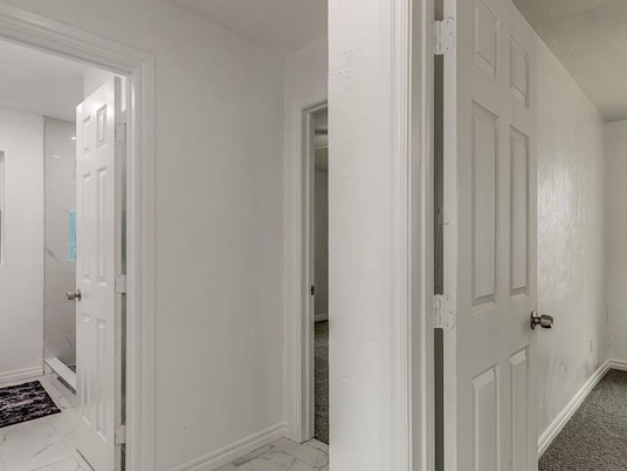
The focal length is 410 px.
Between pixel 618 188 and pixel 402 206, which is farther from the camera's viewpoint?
pixel 618 188

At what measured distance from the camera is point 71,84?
3.01m

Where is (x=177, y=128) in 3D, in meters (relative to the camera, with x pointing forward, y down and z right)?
(2.09, -0.56, -0.71)

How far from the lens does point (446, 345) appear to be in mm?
1087

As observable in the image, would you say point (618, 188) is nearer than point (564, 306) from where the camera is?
No

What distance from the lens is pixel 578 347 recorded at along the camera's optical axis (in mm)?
3187

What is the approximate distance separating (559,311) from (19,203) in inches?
178

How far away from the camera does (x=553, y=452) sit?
248cm

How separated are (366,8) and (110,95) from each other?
154 centimetres

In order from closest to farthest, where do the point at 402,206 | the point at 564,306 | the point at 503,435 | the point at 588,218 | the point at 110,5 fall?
the point at 402,206
the point at 503,435
the point at 110,5
the point at 564,306
the point at 588,218

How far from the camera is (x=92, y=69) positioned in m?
2.52

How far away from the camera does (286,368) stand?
2.66 metres

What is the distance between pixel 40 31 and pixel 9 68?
1.48 metres

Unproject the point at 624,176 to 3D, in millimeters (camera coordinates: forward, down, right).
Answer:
(4070, -567, 2969)

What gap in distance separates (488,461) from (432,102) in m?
1.07

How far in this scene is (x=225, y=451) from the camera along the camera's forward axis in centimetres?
229

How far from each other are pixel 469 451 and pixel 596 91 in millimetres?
3291

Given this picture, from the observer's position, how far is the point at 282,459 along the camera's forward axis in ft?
7.73

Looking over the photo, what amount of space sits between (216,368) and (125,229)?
3.03 feet

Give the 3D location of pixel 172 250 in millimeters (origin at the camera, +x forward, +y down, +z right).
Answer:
(2074, 76, -731)

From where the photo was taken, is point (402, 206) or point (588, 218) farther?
point (588, 218)

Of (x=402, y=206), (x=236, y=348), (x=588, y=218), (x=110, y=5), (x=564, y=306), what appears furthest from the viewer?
(x=588, y=218)

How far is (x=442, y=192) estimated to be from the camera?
110 centimetres
